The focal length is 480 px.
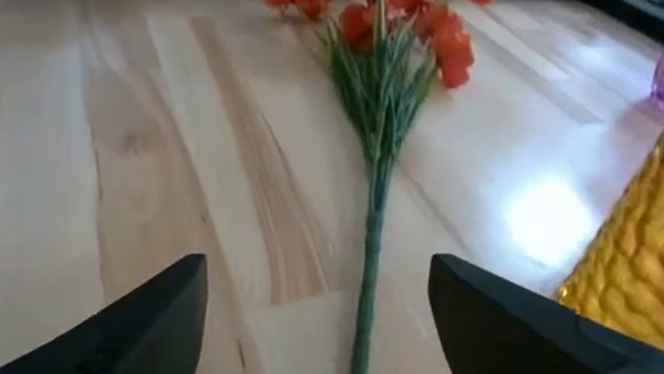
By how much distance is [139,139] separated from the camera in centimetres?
21.8

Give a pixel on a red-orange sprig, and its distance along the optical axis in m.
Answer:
(384,54), 0.287 m

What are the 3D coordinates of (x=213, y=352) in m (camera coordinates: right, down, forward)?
(-0.037, 0.052, 0.147)

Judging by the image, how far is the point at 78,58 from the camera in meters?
0.26

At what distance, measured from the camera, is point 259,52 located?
0.31 m

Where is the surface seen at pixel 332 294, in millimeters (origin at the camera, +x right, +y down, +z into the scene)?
(0, 39, 175)

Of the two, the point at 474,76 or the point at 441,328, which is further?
the point at 474,76

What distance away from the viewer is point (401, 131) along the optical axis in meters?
0.25

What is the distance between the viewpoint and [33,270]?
153mm

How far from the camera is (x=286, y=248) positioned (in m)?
0.19

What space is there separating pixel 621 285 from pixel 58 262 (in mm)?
187

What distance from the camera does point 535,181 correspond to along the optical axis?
0.26 meters

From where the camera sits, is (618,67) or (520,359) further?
(618,67)

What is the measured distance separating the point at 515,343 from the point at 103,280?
13.3cm

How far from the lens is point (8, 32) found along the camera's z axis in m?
0.27

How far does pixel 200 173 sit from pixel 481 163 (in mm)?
147

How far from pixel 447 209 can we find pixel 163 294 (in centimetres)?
16.9

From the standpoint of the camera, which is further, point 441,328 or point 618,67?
point 618,67
